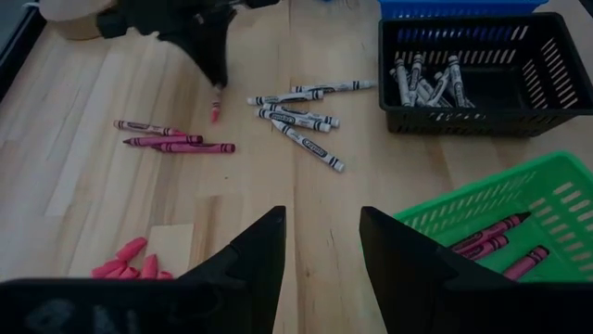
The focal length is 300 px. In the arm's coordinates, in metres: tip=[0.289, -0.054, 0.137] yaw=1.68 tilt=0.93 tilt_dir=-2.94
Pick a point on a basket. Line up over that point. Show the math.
Basket: at (525, 79)
Going straight down, the gripper lands at: (334, 294)
Error right in the picture ≈ 0.194 m
Error up in the picture ≈ 0.184 m
Picture right, in the arm's axes = (cos(yaw), sin(yaw)) = (cos(1.68), sin(1.68)) = (-0.109, 0.994)
Picture up, in the arm's axes = (-sin(yaw), cos(yaw)) = (-0.994, -0.109)
Move = error right × picture right + error up × picture up = 0.194 × (-0.109, 0.994) + 0.184 × (-0.994, -0.109) = (-0.204, 0.173) m
New position = tip + move = (0.289, -0.054) + (-0.204, 0.173) = (0.085, 0.119) m
Length of the move = √((-0.204)² + 0.173²) = 0.267 m
Lined up before the move (within 0.02 m)? 0.267 ≥ 0.02, so no
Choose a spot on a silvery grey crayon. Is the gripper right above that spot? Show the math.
Silvery grey crayon: at (284, 129)
Going straight down, the gripper lands at: (334, 294)
Error right in the picture ≈ -0.040 m
Error up in the picture ≈ 0.153 m
Picture right, in the arm's axes = (cos(yaw), sin(yaw)) = (cos(1.68), sin(1.68)) = (-0.109, 0.994)
Picture up, in the arm's axes = (-sin(yaw), cos(yaw)) = (-0.994, -0.109)
Move = error right × picture right + error up × picture up = -0.040 × (-0.109, 0.994) + 0.153 × (-0.994, -0.109) = (-0.148, -0.056) m
New position = tip + move = (0.289, -0.054) + (-0.148, -0.056) = (0.141, -0.110) m
Length of the move = √((-0.148)² + (-0.056)²) = 0.158 m
Lined up (within 0.02 m)? 0.158 ≥ 0.02, so no
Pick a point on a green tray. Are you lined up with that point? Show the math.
Green tray: at (544, 186)
Going straight down, the gripper lands at: (334, 294)
Error right in the picture ≈ 0.157 m
Error up in the picture ≈ 0.063 m
Picture right, in the arm's axes = (cos(yaw), sin(yaw)) = (cos(1.68), sin(1.68)) = (-0.109, 0.994)
Picture up, in the arm's axes = (-sin(yaw), cos(yaw)) = (-0.994, -0.109)
Move = error right × picture right + error up × picture up = 0.157 × (-0.109, 0.994) + 0.063 × (-0.994, -0.109) = (-0.080, 0.149) m
New position = tip + move = (0.289, -0.054) + (-0.080, 0.149) = (0.209, 0.095) m
Length of the move = √((-0.080)² + 0.149²) = 0.169 m
Lined up (within 0.02 m)? 0.169 ≥ 0.02, so no
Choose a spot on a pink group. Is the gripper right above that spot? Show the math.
Pink group: at (116, 270)
Going straight down, the gripper lands at: (334, 294)
Error right in the picture ≈ -0.180 m
Error up in the picture ≈ 0.021 m
Picture right, in the arm's axes = (cos(yaw), sin(yaw)) = (cos(1.68), sin(1.68)) = (-0.109, 0.994)
Picture up, in the arm's axes = (-sin(yaw), cos(yaw)) = (-0.994, -0.109)
Move = error right × picture right + error up × picture up = -0.180 × (-0.109, 0.994) + 0.021 × (-0.994, -0.109) = (-0.001, -0.181) m
New position = tip + move = (0.289, -0.054) + (-0.001, -0.181) = (0.288, -0.235) m
Length of the move = √((-0.001)² + (-0.181)²) = 0.181 m
Lined up (within 0.02 m)? 0.181 ≥ 0.02, so no
